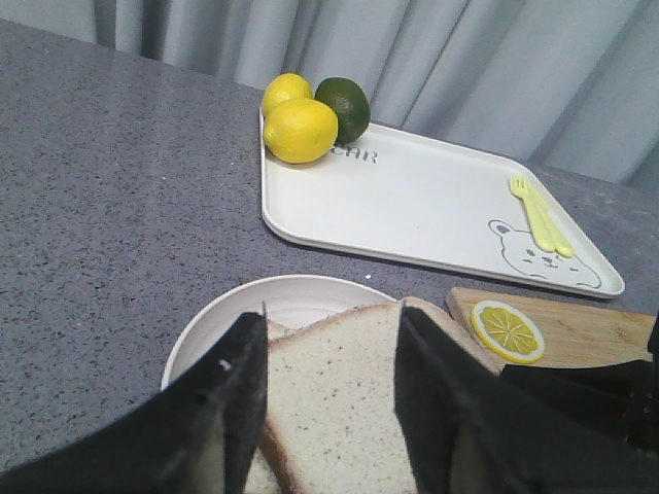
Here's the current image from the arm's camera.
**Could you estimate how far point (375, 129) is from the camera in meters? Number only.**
0.638

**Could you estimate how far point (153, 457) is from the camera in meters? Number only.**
0.061

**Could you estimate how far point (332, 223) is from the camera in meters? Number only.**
0.450

